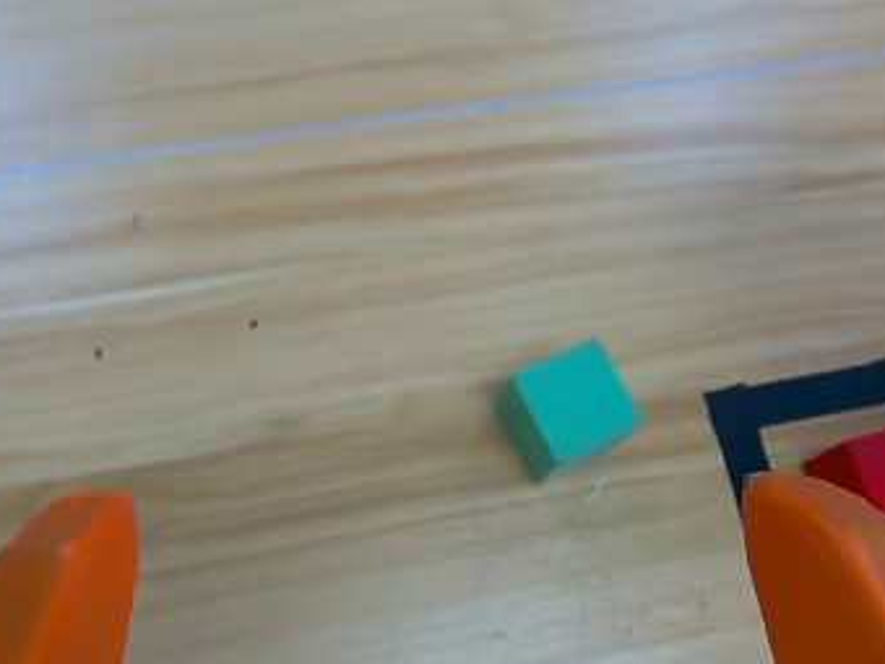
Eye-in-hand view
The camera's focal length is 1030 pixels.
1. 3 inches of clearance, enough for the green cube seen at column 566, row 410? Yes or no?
Yes.
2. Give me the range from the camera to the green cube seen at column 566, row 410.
15.9 inches.
